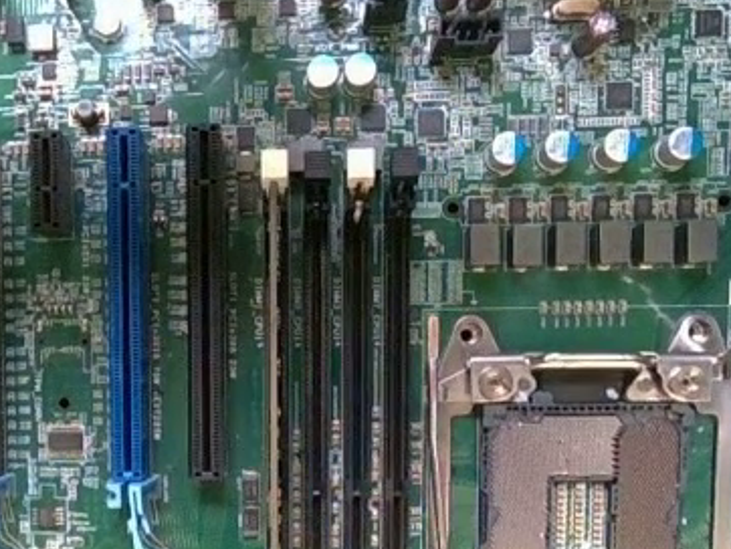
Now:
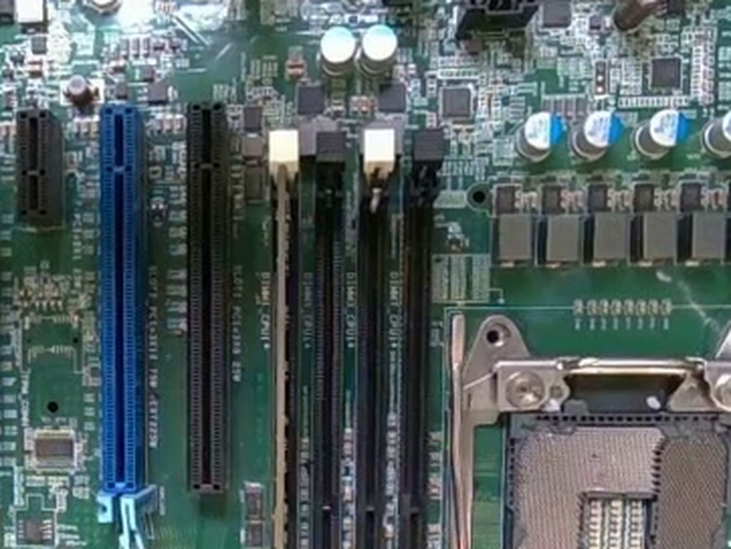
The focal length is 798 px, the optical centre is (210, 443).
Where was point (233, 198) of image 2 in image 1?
[228, 211]
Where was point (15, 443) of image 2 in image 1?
[29, 436]
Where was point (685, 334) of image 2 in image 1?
[640, 330]
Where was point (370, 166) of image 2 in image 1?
[353, 181]
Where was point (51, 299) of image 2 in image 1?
[62, 304]
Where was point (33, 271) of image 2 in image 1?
[45, 278]
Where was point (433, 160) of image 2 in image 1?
[409, 175]
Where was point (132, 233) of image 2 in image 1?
[137, 243]
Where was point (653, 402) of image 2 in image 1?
[612, 393]
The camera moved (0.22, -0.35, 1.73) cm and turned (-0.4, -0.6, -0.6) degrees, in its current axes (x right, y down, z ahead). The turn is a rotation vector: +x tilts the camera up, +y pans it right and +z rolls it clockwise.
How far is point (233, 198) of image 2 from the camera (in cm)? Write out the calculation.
Match in image 1: (228, 211)
Lens distortion: small
Without the rotation = (228, 211) rotated by (0.4, 0.6, 0.6) degrees = (239, 205)
Shift in y = 205 - 198 = 7 px, too small to triangulate
Depth by eye: about 19.0 cm
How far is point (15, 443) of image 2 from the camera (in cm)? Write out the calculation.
Match in image 1: (29, 436)
Lens distortion: small
Without the rotation = (29, 436) rotated by (0.4, 0.6, 0.6) degrees = (38, 429)
Shift in x = 38 - 15 = 23 px
Pixels from centre = 38 - 210 = -172 px
Depth = (focal length * move right - pixels from centre * move ahead) / shift = (798 * 0.22 - (-172) * 1.73) / 23 = (175.56 - (-297.56)) / 23 = 473.12 / 23 = 20.6 cm
